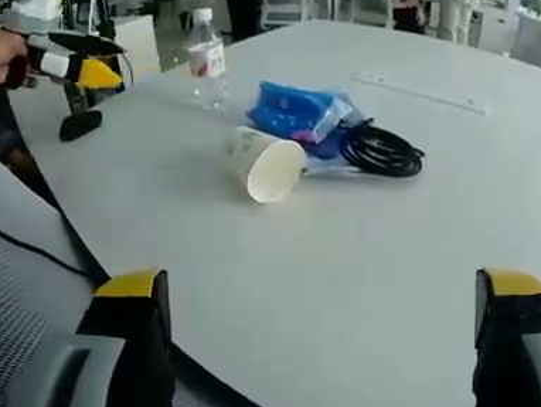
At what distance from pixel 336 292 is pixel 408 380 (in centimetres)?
9.9

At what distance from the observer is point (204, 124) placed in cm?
48.0

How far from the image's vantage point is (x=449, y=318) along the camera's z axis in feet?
0.686

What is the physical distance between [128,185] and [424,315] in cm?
37.2

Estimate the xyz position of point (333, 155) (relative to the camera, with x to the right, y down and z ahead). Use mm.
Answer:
(80, -61, 375)

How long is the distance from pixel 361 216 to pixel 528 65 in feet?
3.163

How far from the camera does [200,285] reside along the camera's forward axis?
10.42 inches

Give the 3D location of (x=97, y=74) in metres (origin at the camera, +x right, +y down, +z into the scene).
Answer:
(-0.185, -0.119, 0.252)

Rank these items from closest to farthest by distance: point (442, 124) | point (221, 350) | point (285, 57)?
point (221, 350) < point (442, 124) < point (285, 57)

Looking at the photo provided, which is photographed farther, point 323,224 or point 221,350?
point 323,224

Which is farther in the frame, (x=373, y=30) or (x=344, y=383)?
(x=373, y=30)

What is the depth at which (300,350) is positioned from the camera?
213 millimetres

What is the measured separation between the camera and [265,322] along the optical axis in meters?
0.235

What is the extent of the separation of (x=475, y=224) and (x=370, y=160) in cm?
14.7

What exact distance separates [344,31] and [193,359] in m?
1.042

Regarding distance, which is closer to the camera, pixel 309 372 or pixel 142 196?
pixel 309 372

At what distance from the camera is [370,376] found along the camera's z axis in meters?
0.190

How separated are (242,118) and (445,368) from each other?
1.460 feet

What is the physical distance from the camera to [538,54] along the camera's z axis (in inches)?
40.06

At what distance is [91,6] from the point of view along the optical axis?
52.8cm

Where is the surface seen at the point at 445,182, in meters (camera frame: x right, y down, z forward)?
(0.216, -0.020, 0.328)

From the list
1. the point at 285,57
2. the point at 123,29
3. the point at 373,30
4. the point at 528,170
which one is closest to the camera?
the point at 528,170

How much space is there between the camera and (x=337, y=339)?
0.710ft
